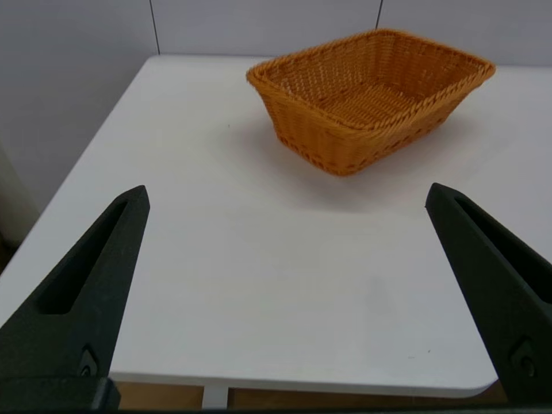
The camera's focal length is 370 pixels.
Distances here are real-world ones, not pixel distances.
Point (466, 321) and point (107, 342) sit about 31 centimetres from each other.
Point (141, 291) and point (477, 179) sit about 40 centimetres from each other.
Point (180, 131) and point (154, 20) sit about 29 centimetres from each other.
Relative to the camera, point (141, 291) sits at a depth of 32 centimetres.
